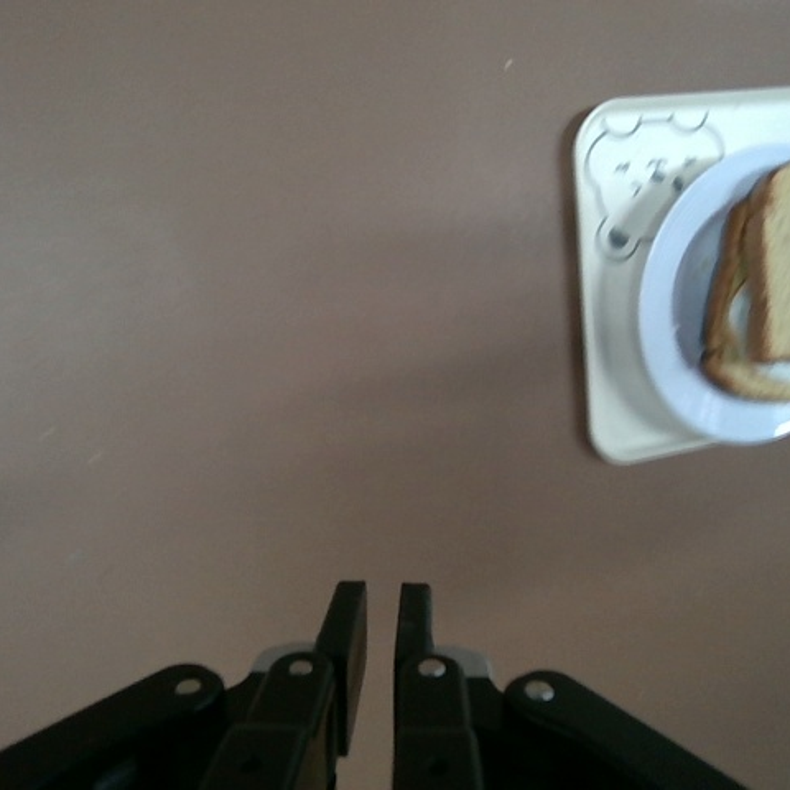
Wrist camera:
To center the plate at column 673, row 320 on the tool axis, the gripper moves 20.1cm to the right and 9.6cm up.
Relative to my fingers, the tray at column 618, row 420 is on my right.
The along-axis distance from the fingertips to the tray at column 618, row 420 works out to 34.3cm.
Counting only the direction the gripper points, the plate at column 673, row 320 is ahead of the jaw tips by 33.1cm.
